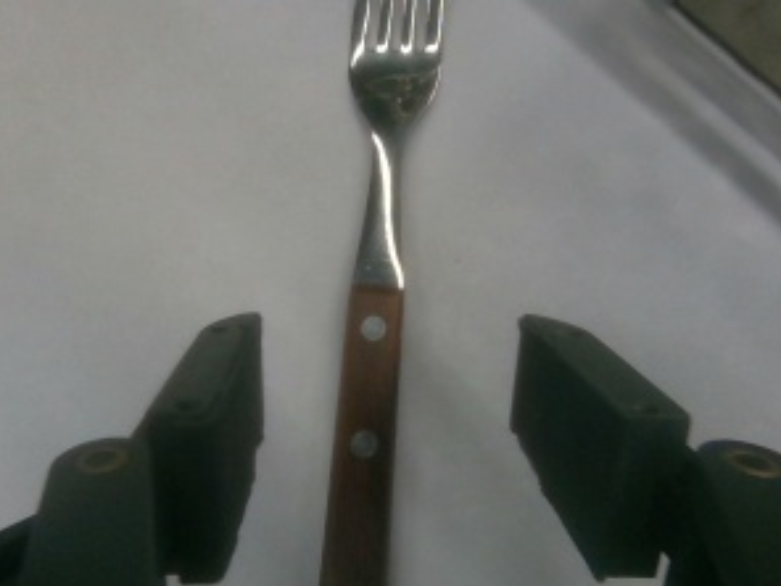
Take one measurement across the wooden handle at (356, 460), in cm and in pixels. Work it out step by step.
True size ≈ 1.4 cm
Opposite edges: (334, 458), (392, 464)
Apparent size = √((392 − 334)² + (464 − 458)²) = 58 px
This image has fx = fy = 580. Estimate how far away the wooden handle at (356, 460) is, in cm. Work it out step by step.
Depth = focal length × true size / apparent size = 580 × 1.4 / 58 = 14.0 cm
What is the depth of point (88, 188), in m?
0.157
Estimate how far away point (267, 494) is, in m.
0.143
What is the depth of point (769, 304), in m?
0.139
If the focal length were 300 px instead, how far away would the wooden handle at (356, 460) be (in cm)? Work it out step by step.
Depth = focal length × true size / apparent size = 300 × 1.4 / 58 = 7.2 cm
